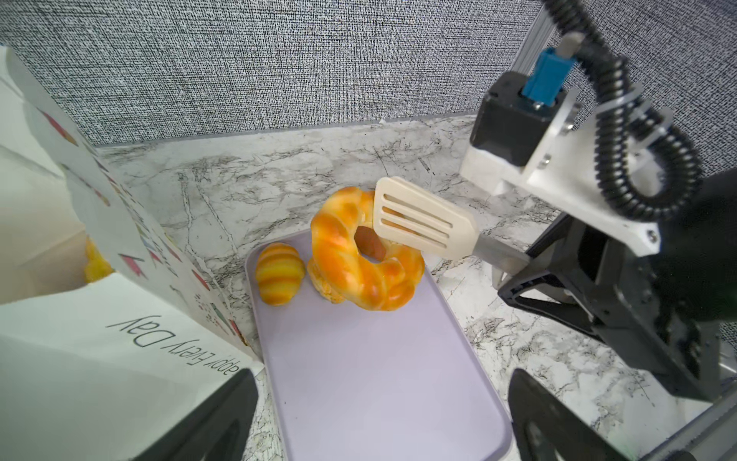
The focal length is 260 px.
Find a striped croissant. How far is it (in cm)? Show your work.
Position in the image: (277, 273)
Edge pixels: (256, 265), (300, 284)
Size in the image = √((300 − 256)² + (284 − 265)²) = 48 px
Real size ≈ 6.5 cm
Depth = focal length × real size / size in the image = 260 × 6.5 / 48 = 35.2 cm
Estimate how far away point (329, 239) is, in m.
0.195
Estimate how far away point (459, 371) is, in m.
0.365
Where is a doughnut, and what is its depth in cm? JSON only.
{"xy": [346, 259], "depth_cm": 19.2}
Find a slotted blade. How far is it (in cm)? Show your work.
Position in the image: (422, 223)
Edge pixels: (373, 201), (478, 238)
Size in the image = √((478 − 373)² + (238 − 201)²) = 111 px
Real size ≈ 8.8 cm
Depth = focal length × real size / size in the image = 260 × 8.8 / 111 = 20.6 cm
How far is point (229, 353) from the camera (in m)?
0.243
